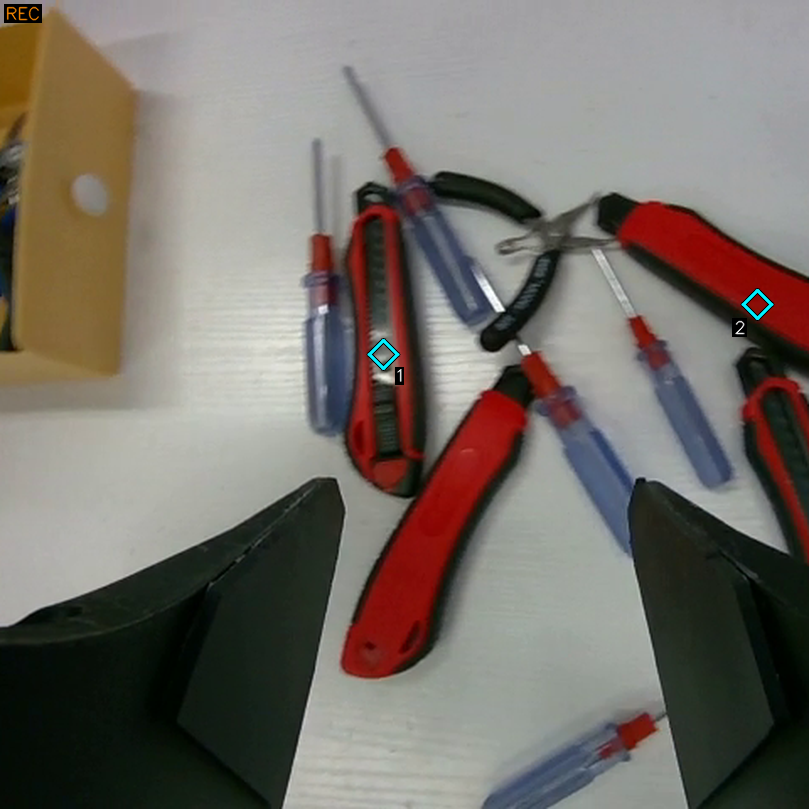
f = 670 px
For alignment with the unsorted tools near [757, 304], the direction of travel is right.
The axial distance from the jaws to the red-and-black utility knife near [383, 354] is 143 millimetres.
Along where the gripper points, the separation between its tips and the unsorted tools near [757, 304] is 137 millimetres.
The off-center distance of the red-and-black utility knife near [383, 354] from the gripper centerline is 48 millimetres to the left.
